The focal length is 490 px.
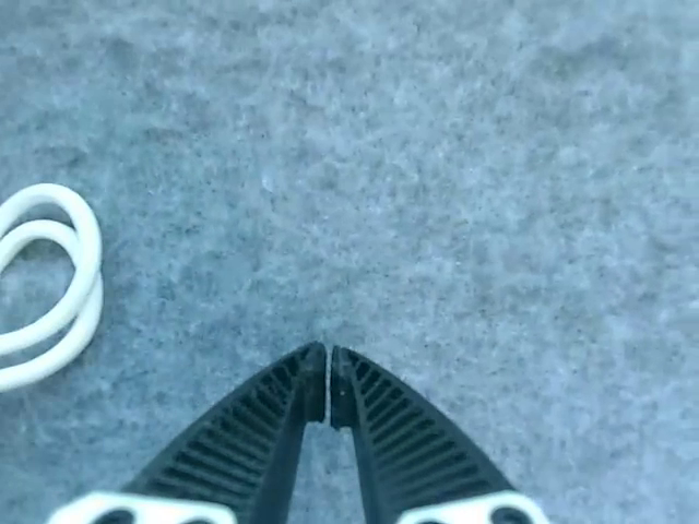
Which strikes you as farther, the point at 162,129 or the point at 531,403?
the point at 162,129

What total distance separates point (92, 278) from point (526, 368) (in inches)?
4.82

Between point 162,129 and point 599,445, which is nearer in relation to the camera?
point 599,445

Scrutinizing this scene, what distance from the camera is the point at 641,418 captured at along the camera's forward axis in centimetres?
12.8

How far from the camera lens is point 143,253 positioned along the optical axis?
146 millimetres

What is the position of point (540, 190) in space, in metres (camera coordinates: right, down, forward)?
(0.050, -0.020, 0.139)

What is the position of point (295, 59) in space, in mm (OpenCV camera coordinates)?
(-20, -62, 151)

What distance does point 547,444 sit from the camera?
0.13 m

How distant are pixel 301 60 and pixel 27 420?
0.436ft

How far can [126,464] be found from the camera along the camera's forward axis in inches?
5.40

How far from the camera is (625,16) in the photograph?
0.14 meters

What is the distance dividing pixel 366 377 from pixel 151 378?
0.07m

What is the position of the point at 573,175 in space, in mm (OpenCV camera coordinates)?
(59, -24, 139)

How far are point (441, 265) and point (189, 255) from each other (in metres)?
0.07

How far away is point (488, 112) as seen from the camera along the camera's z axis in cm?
14.3

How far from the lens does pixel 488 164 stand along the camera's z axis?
0.14m

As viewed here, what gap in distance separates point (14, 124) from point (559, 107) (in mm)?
168

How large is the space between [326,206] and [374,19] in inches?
2.37

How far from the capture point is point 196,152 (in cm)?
15.0

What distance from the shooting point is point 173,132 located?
0.496 feet
